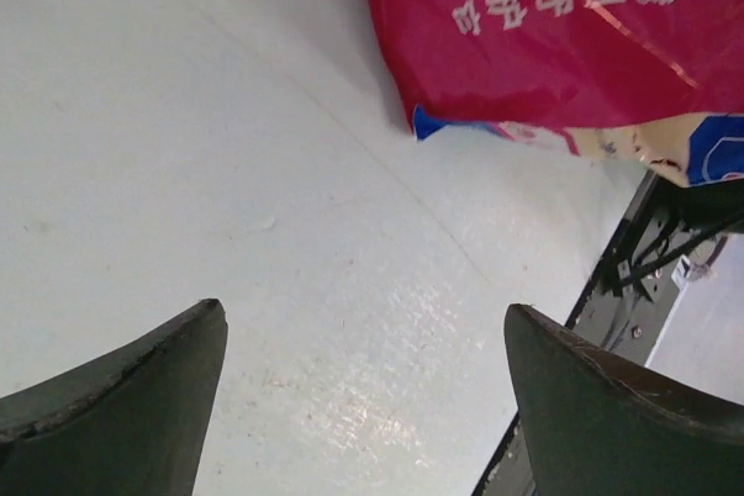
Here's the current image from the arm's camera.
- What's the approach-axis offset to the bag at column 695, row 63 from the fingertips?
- It's 9.6 cm.
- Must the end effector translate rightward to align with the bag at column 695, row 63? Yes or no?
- yes
